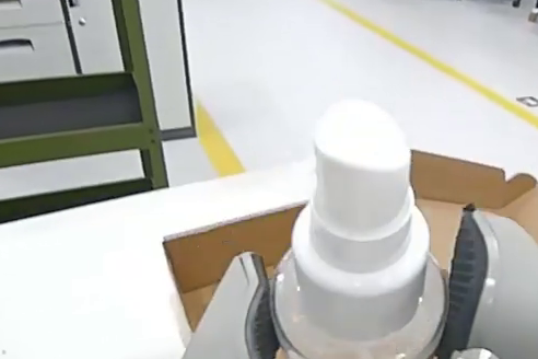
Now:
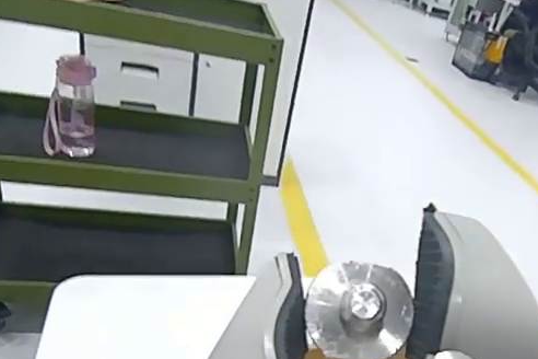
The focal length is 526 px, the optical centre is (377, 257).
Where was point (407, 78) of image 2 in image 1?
[307, 2]
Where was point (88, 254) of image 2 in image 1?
hidden
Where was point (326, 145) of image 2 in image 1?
[236, 86]
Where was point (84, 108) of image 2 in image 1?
out of view
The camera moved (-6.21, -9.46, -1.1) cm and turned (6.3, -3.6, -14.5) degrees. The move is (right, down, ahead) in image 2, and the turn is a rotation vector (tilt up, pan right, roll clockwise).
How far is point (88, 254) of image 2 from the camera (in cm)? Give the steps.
Same point in image 1: hidden, so can't triangulate
Depth by eye ~ 134.7 cm
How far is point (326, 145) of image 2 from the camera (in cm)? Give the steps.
Same point in image 1: (236, 86)
Lens distortion: small
Corrected for the turn = (236, 86) rotated by (-6.3, 3.6, 14.5) degrees = (312, 125)
Disparity in y = 125 - 145 = -20 px
Pixels from centre = 125 - 257 = -132 px
Depth = (focal length * move down - pixels from centre * move ahead) / disparity = (526 * (-9.46) - (-132) * (-1.1)) / (-20) = (-4975.96 - 145.2) / (-20) = -5121.16 / (-20) = 256.1 cm
